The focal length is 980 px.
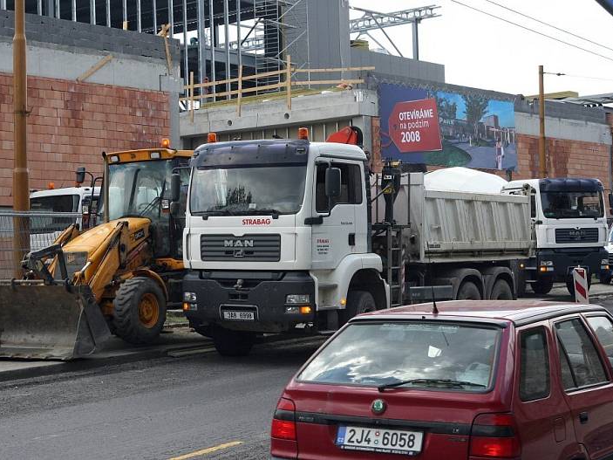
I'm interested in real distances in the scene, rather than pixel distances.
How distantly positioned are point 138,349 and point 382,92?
19.5m

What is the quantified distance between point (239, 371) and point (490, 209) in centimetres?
696

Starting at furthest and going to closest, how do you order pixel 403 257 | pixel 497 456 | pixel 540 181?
pixel 540 181, pixel 403 257, pixel 497 456

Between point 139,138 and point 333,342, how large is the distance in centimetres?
2153

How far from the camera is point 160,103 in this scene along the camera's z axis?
27.2 metres

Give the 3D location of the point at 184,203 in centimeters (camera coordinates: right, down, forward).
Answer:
(-196, -42, 1583)

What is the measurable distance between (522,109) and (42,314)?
29.9 meters

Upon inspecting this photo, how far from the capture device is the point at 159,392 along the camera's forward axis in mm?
11648

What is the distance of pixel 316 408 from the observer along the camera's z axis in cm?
542

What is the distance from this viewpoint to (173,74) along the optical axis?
2753cm

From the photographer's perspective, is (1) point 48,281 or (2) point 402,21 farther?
(2) point 402,21

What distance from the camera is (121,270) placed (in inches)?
597

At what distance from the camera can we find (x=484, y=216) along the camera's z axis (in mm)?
18006

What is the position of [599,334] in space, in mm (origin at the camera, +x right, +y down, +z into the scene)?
(1869, 668, 6242)

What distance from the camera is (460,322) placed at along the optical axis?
5.56 meters

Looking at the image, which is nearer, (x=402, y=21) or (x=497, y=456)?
(x=497, y=456)

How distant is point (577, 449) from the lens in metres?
5.38

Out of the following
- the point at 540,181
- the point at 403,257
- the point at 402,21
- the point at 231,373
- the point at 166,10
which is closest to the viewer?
the point at 231,373

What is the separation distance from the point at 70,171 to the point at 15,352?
11.9 m

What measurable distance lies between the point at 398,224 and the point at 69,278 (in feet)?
17.5

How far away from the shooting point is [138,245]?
1545 cm

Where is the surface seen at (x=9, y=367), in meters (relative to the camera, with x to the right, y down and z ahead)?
(-3.97, 1.84, 13.16)
